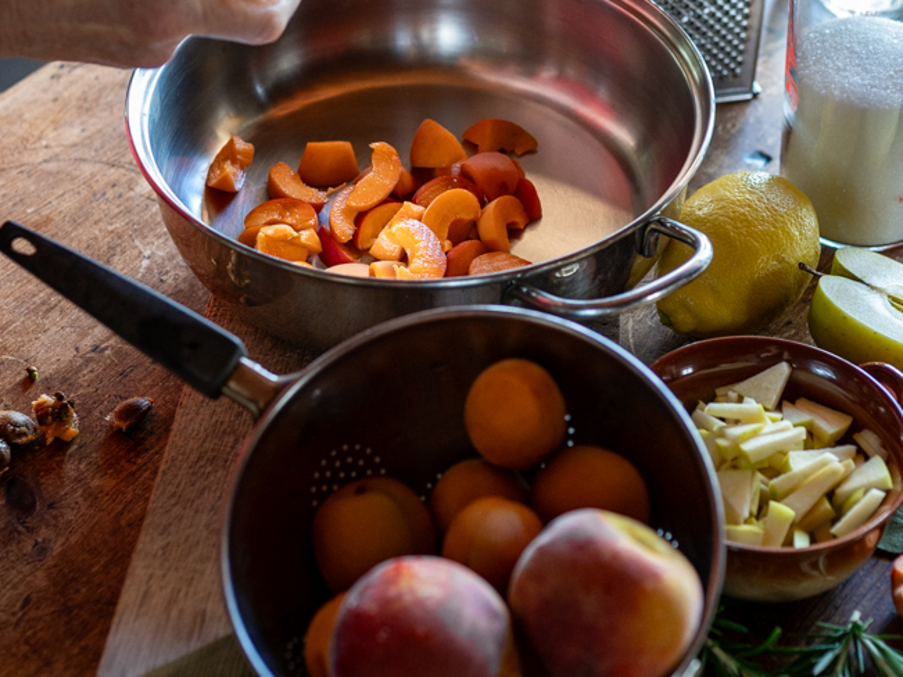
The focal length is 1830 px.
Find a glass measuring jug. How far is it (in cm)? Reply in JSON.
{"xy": [881, 40], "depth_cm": 86.0}
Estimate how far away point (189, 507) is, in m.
0.734
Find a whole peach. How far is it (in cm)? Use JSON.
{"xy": [425, 663], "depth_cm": 57.6}
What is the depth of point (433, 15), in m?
0.985
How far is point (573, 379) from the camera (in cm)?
67.7
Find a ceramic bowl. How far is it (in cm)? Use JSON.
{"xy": [830, 389], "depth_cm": 74.2}
